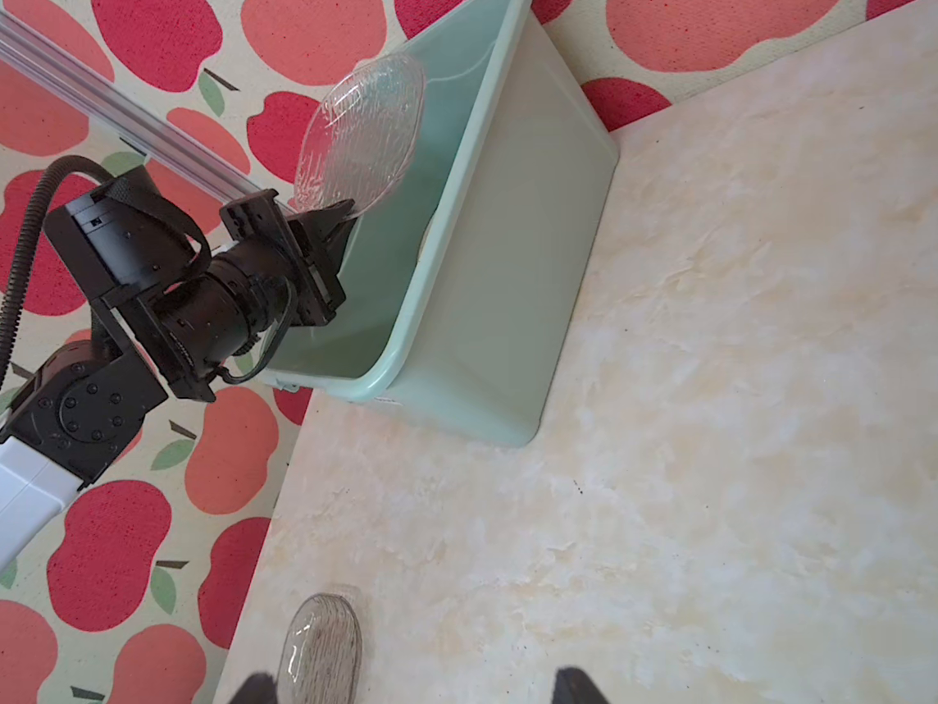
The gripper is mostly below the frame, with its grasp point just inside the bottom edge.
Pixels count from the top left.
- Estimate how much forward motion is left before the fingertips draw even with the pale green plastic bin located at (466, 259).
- Roughly 347 mm.
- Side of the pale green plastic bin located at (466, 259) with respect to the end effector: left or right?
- Right, no doubt.
